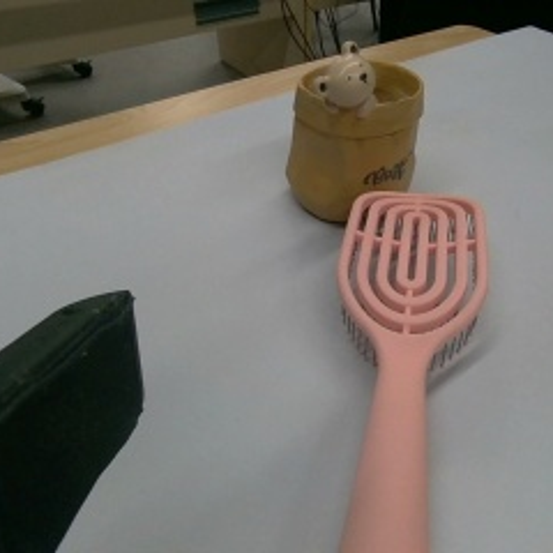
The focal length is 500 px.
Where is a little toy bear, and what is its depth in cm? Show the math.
Position in the image: (349, 81)
Endpoints: (327, 108), (369, 65)
Size in the image = √((369 - 327)² + (108 - 65)²) = 60 px
Physical size ≈ 3.1 cm
Depth = focal length × physical size / size in the image = 500 × 3.1 / 60 = 25.8 cm
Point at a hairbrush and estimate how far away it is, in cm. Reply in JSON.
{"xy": [413, 270], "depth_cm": 25.0}
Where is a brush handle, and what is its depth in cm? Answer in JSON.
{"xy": [385, 528], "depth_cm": 15.6}
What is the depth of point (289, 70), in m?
0.563
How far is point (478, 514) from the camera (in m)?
0.192
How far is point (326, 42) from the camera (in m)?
1.722
